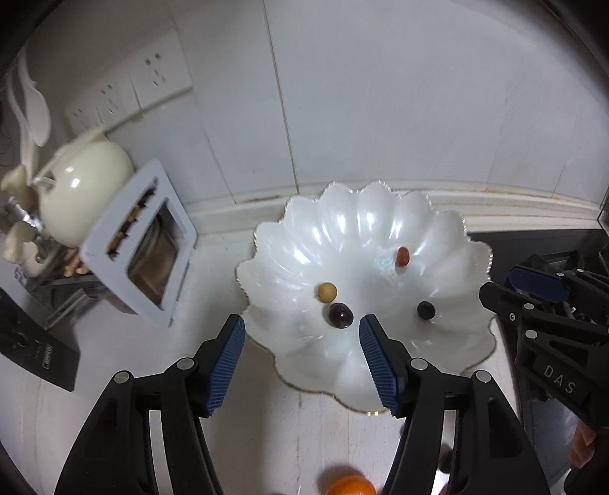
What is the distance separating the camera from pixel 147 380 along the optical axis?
6.5cm

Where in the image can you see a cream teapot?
(82, 182)

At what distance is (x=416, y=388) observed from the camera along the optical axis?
2.55 inches

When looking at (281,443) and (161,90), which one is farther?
(161,90)

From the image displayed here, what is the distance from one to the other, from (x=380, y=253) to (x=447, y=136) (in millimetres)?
205

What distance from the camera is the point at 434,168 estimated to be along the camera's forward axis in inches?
11.84

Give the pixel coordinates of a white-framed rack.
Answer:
(140, 243)

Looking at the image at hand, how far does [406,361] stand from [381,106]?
29.0 centimetres

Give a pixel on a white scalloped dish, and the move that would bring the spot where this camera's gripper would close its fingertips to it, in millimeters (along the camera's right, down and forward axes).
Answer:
(335, 236), offset (46, -64, 184)

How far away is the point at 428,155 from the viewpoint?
0.28m

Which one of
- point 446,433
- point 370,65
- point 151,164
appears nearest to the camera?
point 446,433

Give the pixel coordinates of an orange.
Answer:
(348, 487)

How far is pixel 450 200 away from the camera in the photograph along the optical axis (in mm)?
324

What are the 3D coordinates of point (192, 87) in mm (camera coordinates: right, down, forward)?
(-138, -217, 213)

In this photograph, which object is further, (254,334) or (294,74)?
(294,74)

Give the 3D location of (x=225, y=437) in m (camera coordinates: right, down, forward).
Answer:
(-0.080, 0.189, 0.183)

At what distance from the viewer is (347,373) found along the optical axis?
20.3cm

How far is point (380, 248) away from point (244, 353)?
22.1cm

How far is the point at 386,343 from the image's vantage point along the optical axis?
89 millimetres

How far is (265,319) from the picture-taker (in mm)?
219

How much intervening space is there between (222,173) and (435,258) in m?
0.33
